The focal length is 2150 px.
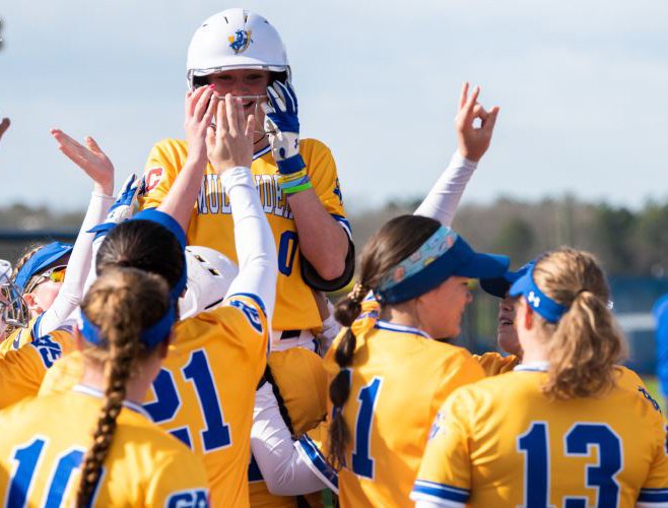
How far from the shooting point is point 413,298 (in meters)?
7.58

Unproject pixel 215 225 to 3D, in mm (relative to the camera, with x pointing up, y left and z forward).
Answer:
(124, 508, 9242)

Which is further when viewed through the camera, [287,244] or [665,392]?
[665,392]

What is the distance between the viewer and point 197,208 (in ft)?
30.5

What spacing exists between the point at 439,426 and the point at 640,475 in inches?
26.9

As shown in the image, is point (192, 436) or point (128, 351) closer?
point (128, 351)

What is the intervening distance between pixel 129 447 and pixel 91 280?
1.89m

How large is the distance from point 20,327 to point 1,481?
12.7 feet

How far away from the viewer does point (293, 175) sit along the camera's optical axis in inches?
354

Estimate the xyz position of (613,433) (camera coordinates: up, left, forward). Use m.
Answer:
(-0.58, -0.90, 6.91)

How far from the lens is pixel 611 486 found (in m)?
6.91

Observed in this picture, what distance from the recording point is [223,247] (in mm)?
9211

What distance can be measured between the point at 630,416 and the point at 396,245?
1.06m

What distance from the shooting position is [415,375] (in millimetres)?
7336

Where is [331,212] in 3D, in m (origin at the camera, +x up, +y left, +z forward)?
(0.18, 0.01, 9.57)

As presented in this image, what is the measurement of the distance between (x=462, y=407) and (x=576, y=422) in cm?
38

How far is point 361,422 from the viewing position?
7457 millimetres

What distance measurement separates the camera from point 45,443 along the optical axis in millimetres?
5961

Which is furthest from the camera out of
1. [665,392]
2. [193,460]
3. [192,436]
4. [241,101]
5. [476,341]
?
[476,341]

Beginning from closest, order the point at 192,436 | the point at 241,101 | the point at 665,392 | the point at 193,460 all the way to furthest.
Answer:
the point at 193,460, the point at 192,436, the point at 241,101, the point at 665,392

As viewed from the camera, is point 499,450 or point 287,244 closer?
point 499,450

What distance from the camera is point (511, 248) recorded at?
75.6 m

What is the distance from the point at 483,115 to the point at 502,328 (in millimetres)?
924
